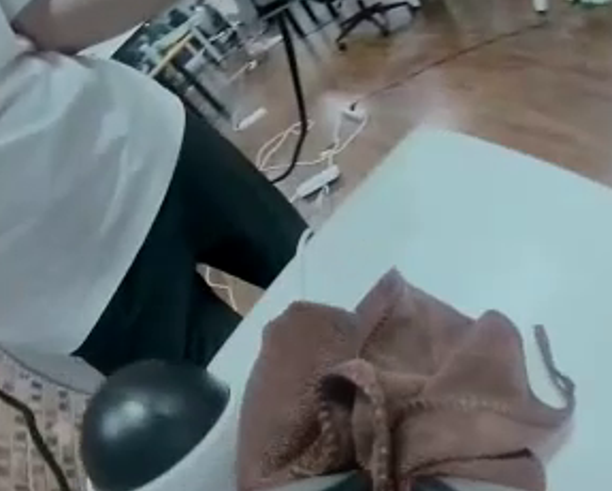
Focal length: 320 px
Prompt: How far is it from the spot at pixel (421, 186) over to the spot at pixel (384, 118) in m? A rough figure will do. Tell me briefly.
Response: About 1.6 m, straight-line.

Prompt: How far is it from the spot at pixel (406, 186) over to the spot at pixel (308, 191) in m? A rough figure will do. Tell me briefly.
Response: About 1.4 m, straight-line.

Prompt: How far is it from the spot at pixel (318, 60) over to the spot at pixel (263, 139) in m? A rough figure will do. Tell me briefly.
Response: About 0.9 m, straight-line.

